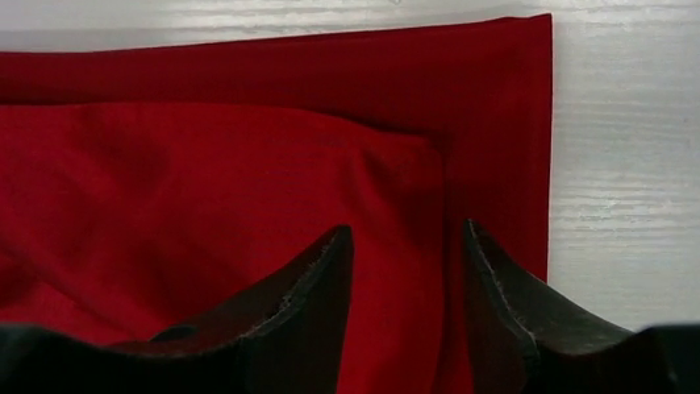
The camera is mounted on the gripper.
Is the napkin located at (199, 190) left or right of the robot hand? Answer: Left
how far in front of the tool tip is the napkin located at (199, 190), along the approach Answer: About 29 millimeters
